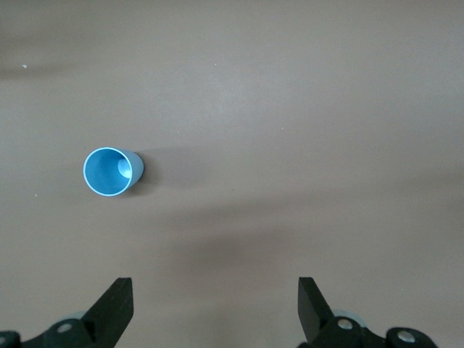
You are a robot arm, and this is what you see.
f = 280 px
[request] If I want the fingers aimed exactly at the blue cup, how do I shift them without going forward? Use mm. Roughly is fine.
[reply] Left by 225 mm / up by 43 mm
[request] how much further does the gripper need to advance to be level with the blue cup
Use mm. Roughly is fine.
[reply] 384 mm
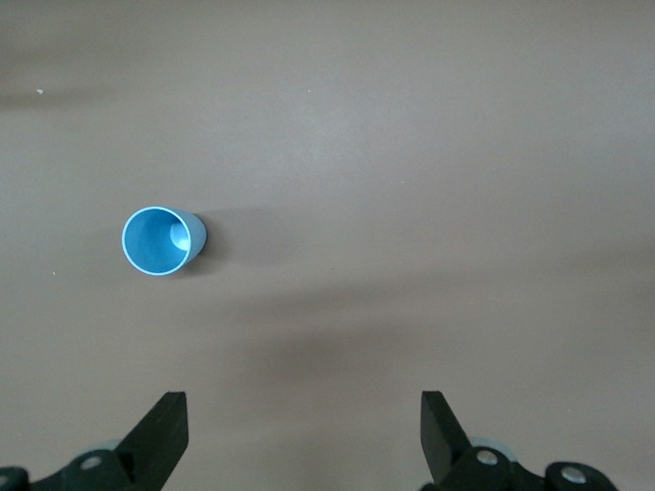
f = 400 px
[request] If I want the fingers aimed exactly at the blue cup, how do I shift them without going forward? Use mm. Roughly is fine.
[reply] Left by 220 mm / up by 46 mm
[request] how much further does the gripper need to advance to be level with the blue cup
Use mm. Roughly is fine.
[reply] 380 mm
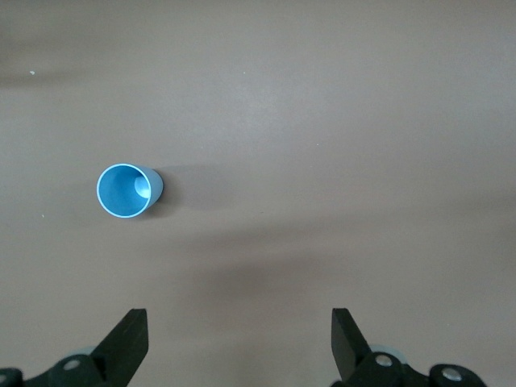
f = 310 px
[request] If I want the fingers aimed exactly at the blue cup, how do I shift them without going forward? Use mm. Roughly is fine.
[reply] Left by 218 mm / up by 42 mm
[request] how much further does the gripper need to advance to be level with the blue cup
Use mm. Roughly is fine.
[reply] 385 mm
